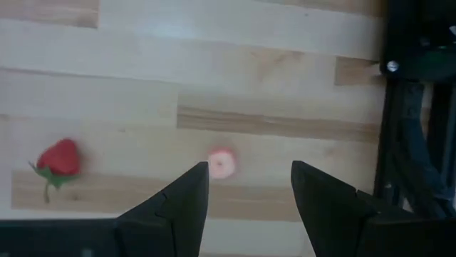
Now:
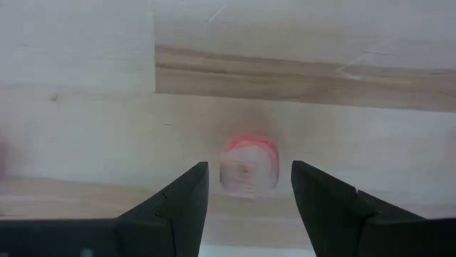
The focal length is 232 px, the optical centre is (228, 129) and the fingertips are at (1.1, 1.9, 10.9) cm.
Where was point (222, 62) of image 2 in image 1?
[210, 114]
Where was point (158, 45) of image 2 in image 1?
[180, 105]
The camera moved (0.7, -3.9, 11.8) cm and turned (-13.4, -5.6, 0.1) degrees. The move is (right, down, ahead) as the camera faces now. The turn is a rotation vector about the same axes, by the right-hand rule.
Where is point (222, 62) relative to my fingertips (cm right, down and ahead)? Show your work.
Same point in image 1: (210, 114)
Lens distortion: small
Without the rotation = (210, 114) rotated by (13.4, 5.6, -0.1) degrees = (232, 58)
Disparity in x = 232 - 222 = 10 px
Pixels from centre = 232 - 228 = 4 px
Depth = (focal length * move right - pixels from centre * move ahead) / disparity = (232 * 0.7 - 4 * 11.8) / 10 = (162.4 - 47.2) / 10 = 115.2 / 10 = 11.5 cm
Right of the camera = (x - centre x) * depth / focal length = (222 - 228) * 11.5 / 232 = -0.3 cm
Down from the camera = (y - centre y) * depth / focal length = (62 - 129) * 11.5 / 232 = -3.3 cm
Offset = (right, down, depth) - fingertips = (-0.3, -3.3, 11.5) - (1.1, 1.9, 10.9) = (-1.4, -5.2, 0.6) cm
Between the fingers? no
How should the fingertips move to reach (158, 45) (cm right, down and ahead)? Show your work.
Same point in image 1: (180, 105)
Lens distortion: small
Without the rotation = (180, 105) rotated by (13.4, 5.6, -0.1) degrees = (201, 49)
Disparity in x = 201 - 158 = 43 px
Pixels from centre = 201 - 228 = -27 px
Depth = (focal length * move right - pixels from centre * move ahead) / disparity = (232 * 0.7 - (-27) * 11.8) / 43 = (162.4 - (-318.6)) / 43 = 481 / 43 = 11.2 cm
Right of the camera = (x - centre x) * depth / focal length = (158 - 228) * 11.2 / 232 = -3.4 cm
Down from the camera = (y - centre y) * depth / focal length = (45 - 129) * 11.2 / 232 = -4.1 cm
Offset = (right, down, depth) - fingertips = (-3.4, -4.1, 11.2) - (1.1, 1.9, 10.9) = (-4.5, -6.0, 0.3) cm
Between the fingers? no
